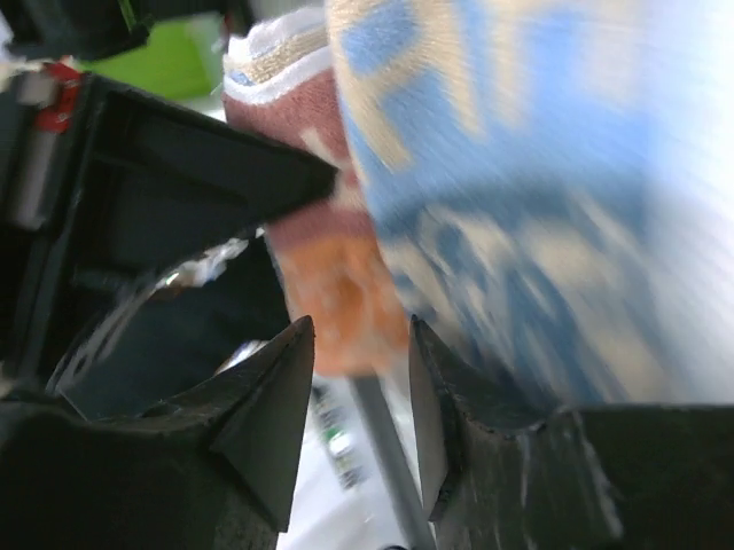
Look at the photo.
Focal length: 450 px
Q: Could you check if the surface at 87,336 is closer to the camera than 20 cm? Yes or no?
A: yes
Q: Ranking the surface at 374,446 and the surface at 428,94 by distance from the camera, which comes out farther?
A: surface at 374,446
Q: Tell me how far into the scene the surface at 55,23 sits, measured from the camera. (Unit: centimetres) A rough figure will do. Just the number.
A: 30
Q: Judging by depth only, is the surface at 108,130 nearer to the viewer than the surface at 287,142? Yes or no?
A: yes
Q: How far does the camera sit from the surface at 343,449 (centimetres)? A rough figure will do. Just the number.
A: 83
